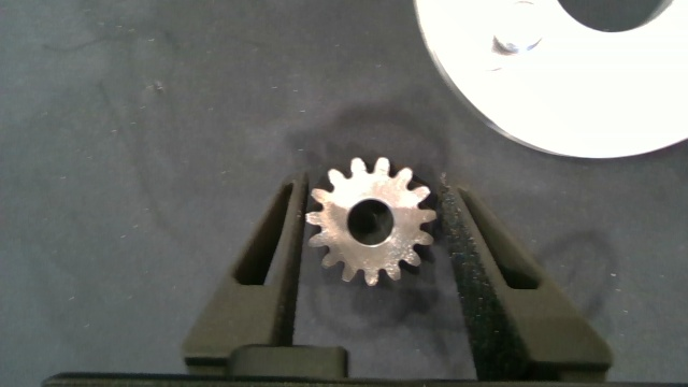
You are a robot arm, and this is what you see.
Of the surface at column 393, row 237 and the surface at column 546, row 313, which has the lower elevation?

The surface at column 393, row 237.

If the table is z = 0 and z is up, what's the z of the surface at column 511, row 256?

49 millimetres.

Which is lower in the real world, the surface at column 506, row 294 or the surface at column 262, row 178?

The surface at column 262, row 178.

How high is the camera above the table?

133 millimetres.

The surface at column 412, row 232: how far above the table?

16 millimetres.

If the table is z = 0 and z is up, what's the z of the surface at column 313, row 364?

78 millimetres.

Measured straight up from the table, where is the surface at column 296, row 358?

77 millimetres.

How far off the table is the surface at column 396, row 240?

16 millimetres.

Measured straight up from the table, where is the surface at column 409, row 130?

0 millimetres.

